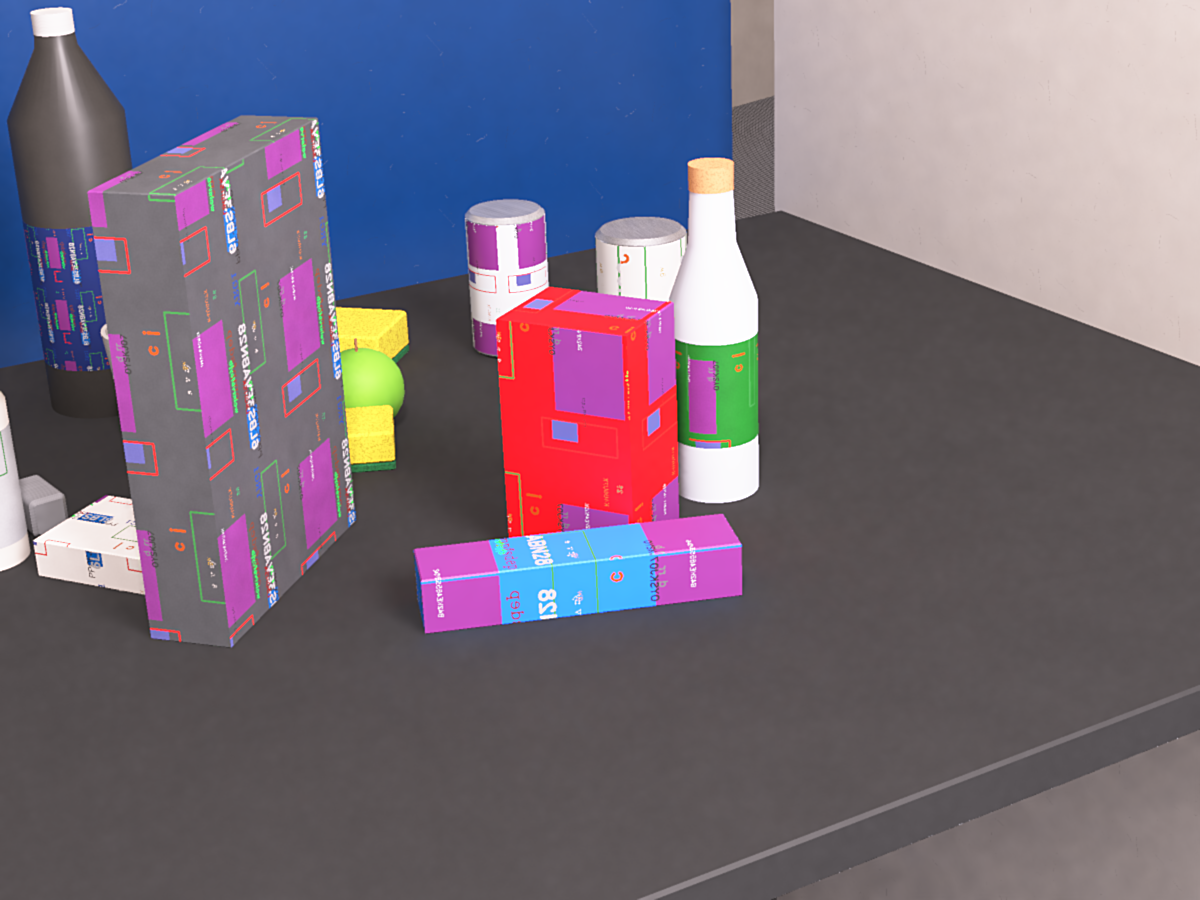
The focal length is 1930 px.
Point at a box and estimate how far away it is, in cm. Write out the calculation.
Pixel: (588, 411)
Endpoints: (583, 291), (597, 527)
Size in the image = sqrt((597 - 583)^2 + (527 - 291)^2) = 236 px
Real size: about 15.2 cm
Depth = focal length * real size / size in the image = 1930 * 15.2 / 236 = 124.3 cm
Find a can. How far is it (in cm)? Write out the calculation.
Pixel: (503, 263)
Endpoints: (469, 281), (547, 276)
Size in the image = sqrt((547 - 469)^2 + (281 - 276)^2) = 78 px
Real size: about 6.4 cm
Depth = focal length * real size / size in the image = 1930 * 6.4 / 78 = 158.4 cm
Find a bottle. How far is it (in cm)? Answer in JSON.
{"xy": [53, 186], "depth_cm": 145.0}
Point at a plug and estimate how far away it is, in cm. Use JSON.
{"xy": [42, 505], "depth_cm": 130.8}
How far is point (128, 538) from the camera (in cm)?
124.6
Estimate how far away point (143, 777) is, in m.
1.03
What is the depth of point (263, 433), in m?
1.18
